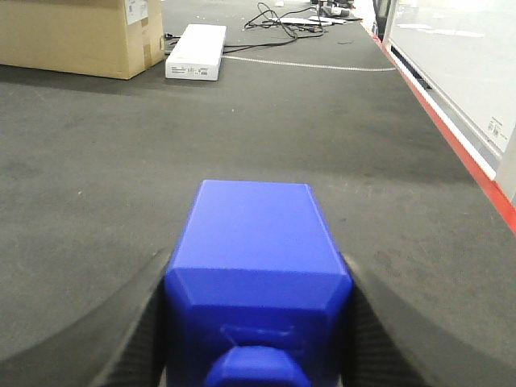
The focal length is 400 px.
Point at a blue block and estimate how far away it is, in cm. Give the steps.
Location: (259, 278)
Edge pixels: (165, 283), (351, 283)
Apparent size = 351 - 165 = 186 px
Actual size ≈ 4.6 cm
Depth = focal length * actual size / apparent size = 400 * 4.6 / 186 = 9.9 cm
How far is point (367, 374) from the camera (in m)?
0.088
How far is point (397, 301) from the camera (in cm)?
9.4
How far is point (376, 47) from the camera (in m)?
1.606
